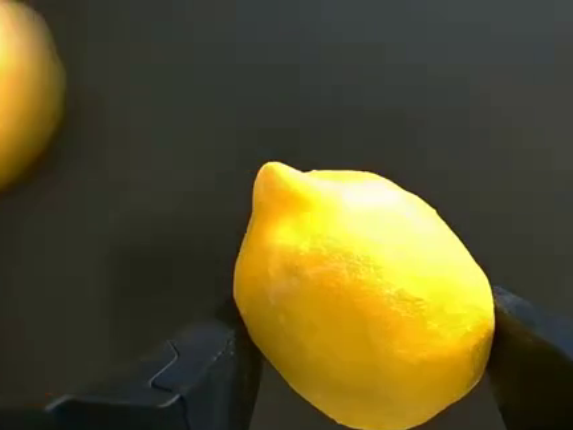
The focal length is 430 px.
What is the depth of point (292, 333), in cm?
8.1
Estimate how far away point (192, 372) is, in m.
0.065
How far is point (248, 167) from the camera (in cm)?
20.0
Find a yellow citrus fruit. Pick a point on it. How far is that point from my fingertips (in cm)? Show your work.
Where the fingertips would meet: at (384, 314), depth ≈ 10.9 cm
Yellow citrus fruit: at (364, 292), depth ≈ 7.8 cm
Forward = object depth − fingertip depth = 7.8 − 10.9 = -3.1 cm
Right of the fingertips ≈ -0.7 cm
Down from the fingertips ≈ -0.9 cm
Distance = √(forward² + right² + down²) = √((-3.1)² + (-0.7)² + (-0.9)²) = 3.3 cm
